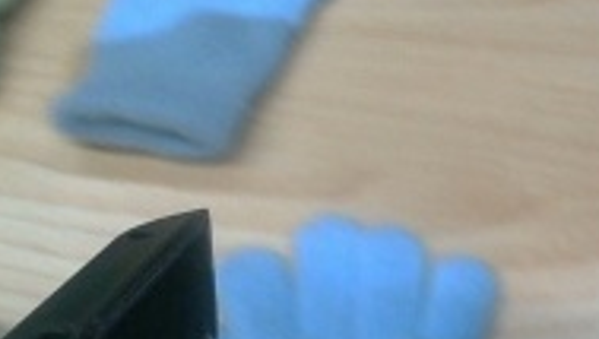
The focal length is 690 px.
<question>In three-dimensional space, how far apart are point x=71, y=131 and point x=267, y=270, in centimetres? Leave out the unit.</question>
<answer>8.1</answer>
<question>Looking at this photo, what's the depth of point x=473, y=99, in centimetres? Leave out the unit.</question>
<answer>23.6</answer>
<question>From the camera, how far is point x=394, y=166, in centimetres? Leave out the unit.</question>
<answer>22.2</answer>
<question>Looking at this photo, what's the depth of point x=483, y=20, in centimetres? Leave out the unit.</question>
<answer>26.1</answer>
